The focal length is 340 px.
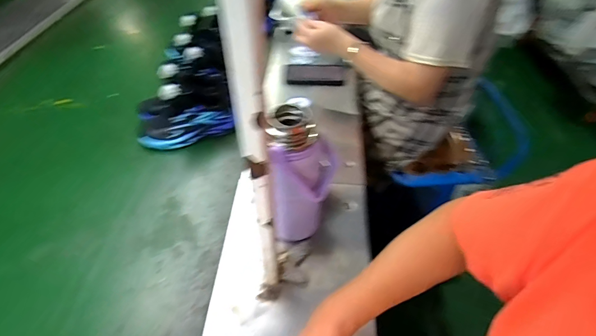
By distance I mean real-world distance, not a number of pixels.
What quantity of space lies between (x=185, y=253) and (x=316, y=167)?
0.929ft

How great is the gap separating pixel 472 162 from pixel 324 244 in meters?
0.576

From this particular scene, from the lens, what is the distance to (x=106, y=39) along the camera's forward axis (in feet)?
3.494

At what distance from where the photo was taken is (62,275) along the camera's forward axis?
22.15 inches

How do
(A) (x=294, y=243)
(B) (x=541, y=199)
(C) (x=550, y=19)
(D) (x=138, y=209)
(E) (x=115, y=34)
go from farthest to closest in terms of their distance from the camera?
(C) (x=550, y=19)
(E) (x=115, y=34)
(D) (x=138, y=209)
(A) (x=294, y=243)
(B) (x=541, y=199)

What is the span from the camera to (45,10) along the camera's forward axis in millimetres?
1253

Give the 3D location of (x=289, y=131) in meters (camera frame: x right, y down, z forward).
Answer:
(-0.010, -0.046, 0.423)

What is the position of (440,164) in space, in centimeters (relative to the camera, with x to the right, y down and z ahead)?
(38.8, -1.0, 92.5)

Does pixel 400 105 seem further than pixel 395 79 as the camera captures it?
Yes

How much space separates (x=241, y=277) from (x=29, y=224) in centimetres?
47.5

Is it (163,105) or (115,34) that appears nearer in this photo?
(163,105)

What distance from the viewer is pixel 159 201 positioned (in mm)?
649

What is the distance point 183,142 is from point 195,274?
322 mm

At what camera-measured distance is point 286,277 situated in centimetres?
52.6

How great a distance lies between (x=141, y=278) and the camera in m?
0.550

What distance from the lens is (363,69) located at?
73.5 cm

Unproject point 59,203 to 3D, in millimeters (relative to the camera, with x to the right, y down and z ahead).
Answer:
(-489, 72, 700)

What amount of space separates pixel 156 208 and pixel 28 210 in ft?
0.926

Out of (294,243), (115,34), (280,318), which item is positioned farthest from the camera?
(115,34)

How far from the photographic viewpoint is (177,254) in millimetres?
577

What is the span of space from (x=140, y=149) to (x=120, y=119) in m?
0.117

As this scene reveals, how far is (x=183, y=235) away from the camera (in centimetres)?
60.3
